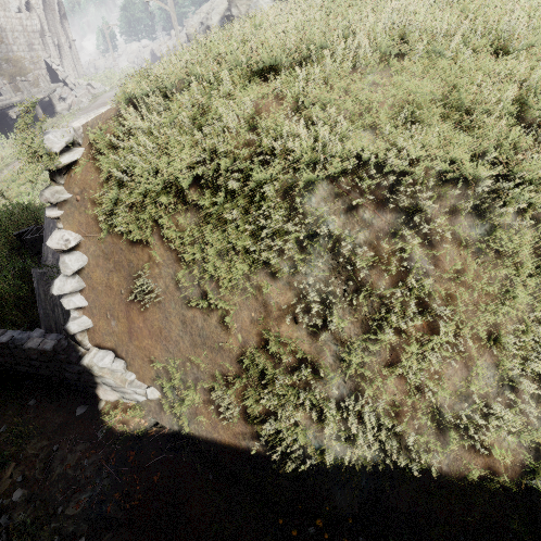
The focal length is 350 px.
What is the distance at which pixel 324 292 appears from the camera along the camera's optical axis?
2968 millimetres

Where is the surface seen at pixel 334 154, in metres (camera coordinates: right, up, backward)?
(0.49, 0.92, -2.74)

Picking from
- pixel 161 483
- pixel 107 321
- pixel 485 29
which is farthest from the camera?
pixel 107 321

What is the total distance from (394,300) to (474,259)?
0.65 meters

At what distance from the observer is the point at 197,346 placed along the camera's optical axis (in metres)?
3.51

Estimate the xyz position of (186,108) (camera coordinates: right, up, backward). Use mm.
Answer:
(-778, 1492, -3055)

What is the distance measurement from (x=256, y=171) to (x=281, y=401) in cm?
197

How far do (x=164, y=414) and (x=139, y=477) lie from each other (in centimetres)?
63

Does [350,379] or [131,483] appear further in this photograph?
[131,483]

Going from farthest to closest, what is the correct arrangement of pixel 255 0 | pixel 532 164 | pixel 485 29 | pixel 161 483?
pixel 255 0
pixel 161 483
pixel 485 29
pixel 532 164

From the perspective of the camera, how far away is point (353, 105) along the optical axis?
9.43ft

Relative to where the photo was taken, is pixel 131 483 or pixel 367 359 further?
pixel 131 483

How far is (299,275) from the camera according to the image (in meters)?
2.98

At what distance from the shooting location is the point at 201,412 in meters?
3.70

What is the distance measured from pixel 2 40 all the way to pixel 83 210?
94.7 ft

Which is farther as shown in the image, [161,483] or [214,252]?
[161,483]

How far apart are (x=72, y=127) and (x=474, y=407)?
4.35 metres

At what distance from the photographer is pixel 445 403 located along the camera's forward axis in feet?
9.26

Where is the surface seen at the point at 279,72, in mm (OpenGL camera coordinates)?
(72, 1713, -2923)

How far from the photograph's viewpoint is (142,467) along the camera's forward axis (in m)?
3.68

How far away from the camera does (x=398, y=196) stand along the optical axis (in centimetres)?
273

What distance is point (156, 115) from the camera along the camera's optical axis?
303 cm

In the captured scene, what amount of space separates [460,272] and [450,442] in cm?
127
